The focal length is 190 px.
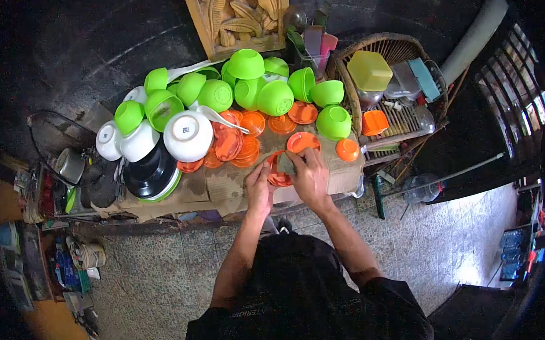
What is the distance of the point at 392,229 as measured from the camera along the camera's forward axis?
4.444 ft

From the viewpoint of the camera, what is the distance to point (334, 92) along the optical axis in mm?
496

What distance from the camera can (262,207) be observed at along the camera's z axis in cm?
42.8

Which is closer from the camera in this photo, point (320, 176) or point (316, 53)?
point (320, 176)

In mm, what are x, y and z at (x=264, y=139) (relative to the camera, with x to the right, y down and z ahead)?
(-23, -91, 551)

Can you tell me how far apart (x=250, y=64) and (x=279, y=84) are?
0.10m

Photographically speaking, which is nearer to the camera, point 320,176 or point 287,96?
point 320,176

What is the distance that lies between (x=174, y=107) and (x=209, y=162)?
0.23 meters

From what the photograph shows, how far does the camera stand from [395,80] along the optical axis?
57.4 centimetres

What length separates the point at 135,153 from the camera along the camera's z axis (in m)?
0.44

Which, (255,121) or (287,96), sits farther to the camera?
(255,121)

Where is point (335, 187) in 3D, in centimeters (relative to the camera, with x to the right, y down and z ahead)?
(18.9, 5.4, 54.1)

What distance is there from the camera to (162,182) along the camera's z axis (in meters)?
0.47

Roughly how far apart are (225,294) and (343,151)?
478 mm

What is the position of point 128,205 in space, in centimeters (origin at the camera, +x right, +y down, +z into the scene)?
(-47.9, 12.1, 48.0)

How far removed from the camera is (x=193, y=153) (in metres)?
0.47

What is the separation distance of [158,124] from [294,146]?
42.4cm

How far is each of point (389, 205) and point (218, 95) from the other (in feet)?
5.05

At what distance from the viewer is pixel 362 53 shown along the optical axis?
471 mm

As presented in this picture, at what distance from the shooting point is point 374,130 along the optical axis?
0.54m

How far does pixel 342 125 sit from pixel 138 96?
663mm
